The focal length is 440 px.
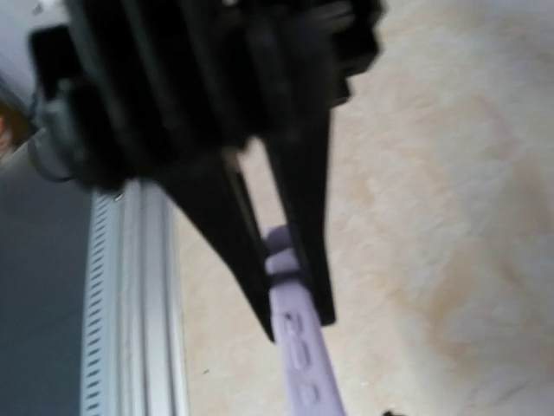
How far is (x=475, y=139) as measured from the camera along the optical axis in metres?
0.305

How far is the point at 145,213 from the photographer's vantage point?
469 mm

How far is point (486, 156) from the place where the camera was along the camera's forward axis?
0.965 feet

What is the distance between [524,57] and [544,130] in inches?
2.95

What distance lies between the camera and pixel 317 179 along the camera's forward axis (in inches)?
4.75

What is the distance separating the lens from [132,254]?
0.446 meters

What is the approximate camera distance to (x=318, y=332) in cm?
11.2

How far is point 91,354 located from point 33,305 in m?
0.155

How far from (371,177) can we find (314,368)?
10.12 inches

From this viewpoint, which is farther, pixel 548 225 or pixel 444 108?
pixel 444 108

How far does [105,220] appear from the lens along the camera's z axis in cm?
50.0

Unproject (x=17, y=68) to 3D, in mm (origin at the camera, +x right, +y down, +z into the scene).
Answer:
(-446, -245, 688)

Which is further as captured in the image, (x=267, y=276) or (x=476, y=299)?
(x=476, y=299)

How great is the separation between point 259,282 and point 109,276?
36.1cm

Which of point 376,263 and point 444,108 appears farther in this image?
point 444,108

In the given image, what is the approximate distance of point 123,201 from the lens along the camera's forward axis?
1.637 feet

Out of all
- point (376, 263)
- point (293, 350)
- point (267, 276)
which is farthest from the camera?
point (376, 263)

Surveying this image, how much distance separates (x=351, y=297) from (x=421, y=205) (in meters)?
0.082

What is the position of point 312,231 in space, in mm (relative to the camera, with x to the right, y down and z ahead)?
(11, 7, 126)

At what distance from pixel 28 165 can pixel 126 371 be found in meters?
0.519

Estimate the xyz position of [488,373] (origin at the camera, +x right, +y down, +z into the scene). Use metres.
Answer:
(0.124, 0.095, 0.230)

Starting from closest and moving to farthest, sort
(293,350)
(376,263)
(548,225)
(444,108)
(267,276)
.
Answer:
(293,350) → (267,276) → (548,225) → (376,263) → (444,108)

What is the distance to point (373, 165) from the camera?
342mm
